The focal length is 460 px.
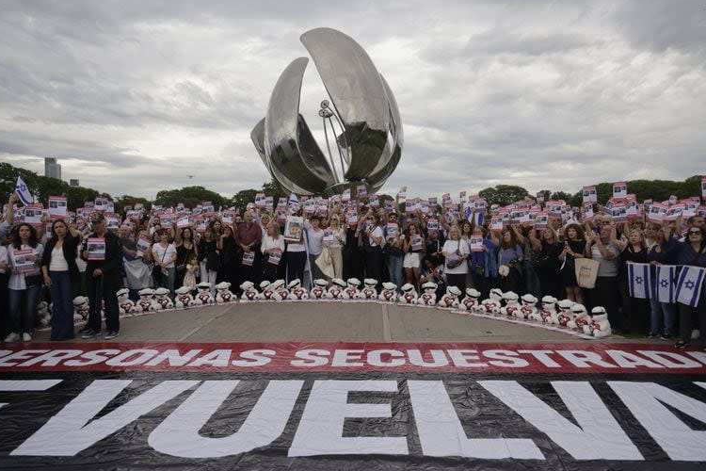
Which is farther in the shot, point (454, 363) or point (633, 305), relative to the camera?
point (633, 305)

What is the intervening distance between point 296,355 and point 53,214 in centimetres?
463

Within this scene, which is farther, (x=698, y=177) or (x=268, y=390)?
(x=698, y=177)

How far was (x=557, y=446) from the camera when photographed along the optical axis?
340 centimetres

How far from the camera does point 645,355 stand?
565cm

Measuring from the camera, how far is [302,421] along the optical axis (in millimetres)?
3811

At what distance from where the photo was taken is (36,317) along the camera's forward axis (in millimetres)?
7487

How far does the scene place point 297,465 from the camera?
3157 mm

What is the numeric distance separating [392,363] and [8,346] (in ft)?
17.2

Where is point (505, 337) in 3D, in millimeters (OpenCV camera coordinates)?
(2155, 1439, 6550)

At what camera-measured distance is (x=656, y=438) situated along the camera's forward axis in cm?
349

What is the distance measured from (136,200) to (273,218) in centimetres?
6592

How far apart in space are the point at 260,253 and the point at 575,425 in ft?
25.2

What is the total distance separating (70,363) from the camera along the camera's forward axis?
5491mm

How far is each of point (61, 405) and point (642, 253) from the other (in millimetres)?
7576

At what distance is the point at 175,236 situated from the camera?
1007cm

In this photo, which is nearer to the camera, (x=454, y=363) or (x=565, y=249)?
(x=454, y=363)

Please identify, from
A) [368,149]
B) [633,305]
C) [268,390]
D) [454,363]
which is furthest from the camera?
[368,149]

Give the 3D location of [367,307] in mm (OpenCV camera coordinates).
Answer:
(275, 1364, 8800)

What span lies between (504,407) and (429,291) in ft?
15.6

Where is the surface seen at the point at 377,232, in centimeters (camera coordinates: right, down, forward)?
(53, -7, 1024)

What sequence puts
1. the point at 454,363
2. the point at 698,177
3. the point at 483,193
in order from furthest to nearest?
the point at 483,193, the point at 698,177, the point at 454,363

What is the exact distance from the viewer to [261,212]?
38.1 feet
